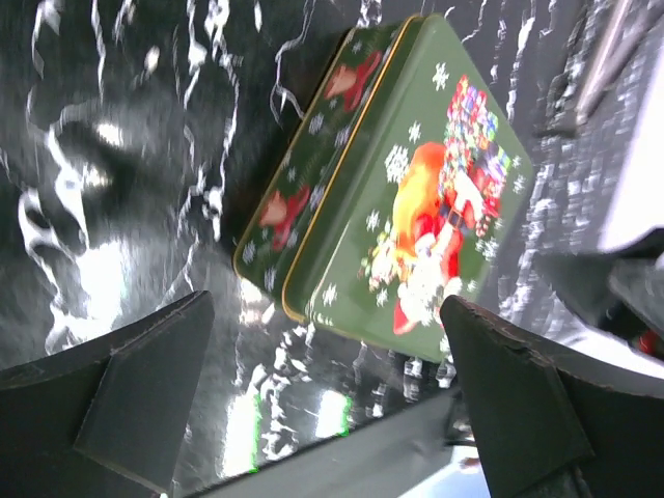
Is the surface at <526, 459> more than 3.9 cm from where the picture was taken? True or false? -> true
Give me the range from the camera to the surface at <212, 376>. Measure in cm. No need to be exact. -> approximately 25 cm
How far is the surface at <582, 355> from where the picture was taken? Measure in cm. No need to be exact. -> approximately 9 cm
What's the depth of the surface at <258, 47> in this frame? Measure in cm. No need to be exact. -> approximately 21 cm
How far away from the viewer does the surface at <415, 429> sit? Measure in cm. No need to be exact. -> approximately 43 cm
